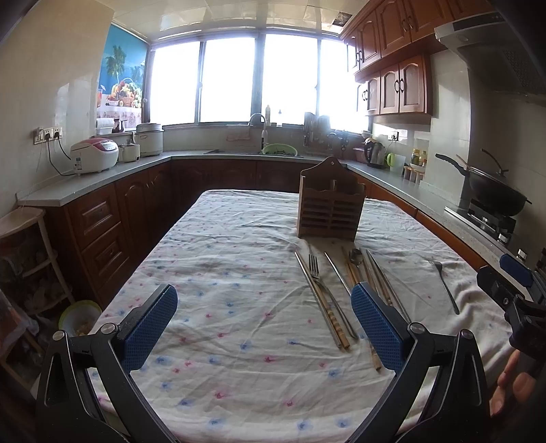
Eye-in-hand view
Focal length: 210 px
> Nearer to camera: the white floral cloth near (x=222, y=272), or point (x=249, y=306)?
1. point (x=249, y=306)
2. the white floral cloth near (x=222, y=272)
1
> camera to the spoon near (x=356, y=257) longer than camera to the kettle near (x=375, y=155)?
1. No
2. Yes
1
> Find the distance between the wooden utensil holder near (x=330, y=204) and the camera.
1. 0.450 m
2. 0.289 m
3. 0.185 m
1
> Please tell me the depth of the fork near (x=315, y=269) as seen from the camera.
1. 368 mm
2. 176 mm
1
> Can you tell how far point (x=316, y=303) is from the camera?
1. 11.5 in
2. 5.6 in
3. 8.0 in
1
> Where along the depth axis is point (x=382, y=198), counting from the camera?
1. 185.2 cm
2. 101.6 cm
2
